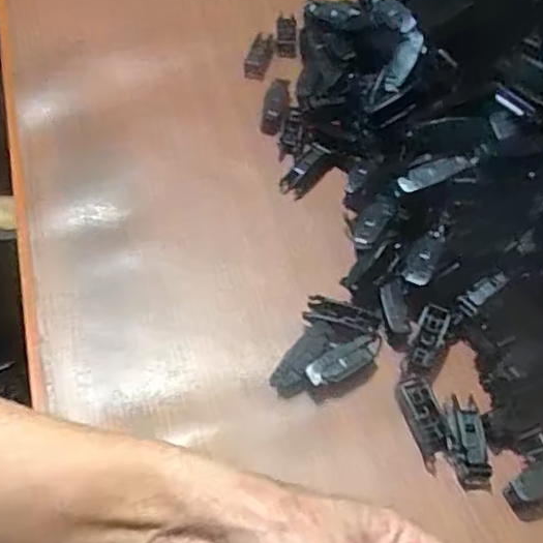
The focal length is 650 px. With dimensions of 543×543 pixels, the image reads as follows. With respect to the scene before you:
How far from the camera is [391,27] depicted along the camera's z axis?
530 millimetres

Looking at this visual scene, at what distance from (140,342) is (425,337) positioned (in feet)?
0.59

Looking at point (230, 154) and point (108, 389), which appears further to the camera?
point (230, 154)

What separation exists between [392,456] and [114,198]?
0.865ft

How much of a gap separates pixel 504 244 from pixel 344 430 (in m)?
0.15

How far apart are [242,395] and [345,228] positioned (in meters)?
0.15

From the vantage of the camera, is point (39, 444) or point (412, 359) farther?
point (412, 359)

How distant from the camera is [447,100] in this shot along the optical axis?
1.505ft

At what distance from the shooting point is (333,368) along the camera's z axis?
15.40 inches

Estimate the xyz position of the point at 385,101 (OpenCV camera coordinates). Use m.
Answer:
(0.087, -0.130, 0.494)

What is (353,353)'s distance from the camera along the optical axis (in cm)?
39.7

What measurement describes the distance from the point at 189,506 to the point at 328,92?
0.37m

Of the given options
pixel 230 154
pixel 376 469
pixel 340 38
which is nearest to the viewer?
pixel 376 469

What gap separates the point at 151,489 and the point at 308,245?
0.798 feet

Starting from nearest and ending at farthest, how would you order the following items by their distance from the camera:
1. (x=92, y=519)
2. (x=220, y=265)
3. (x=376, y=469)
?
(x=92, y=519) → (x=376, y=469) → (x=220, y=265)

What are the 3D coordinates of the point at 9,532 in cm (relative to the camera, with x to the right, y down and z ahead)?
(-10.6, 10.5, 26.5)

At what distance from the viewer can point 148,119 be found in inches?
20.74

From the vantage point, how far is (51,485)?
0.870 feet

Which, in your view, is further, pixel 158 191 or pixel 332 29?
pixel 332 29

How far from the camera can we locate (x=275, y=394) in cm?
39.8

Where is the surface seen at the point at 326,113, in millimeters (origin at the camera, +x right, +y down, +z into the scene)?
(44, -127, 518)

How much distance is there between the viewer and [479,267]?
414mm

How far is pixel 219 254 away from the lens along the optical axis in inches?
18.20
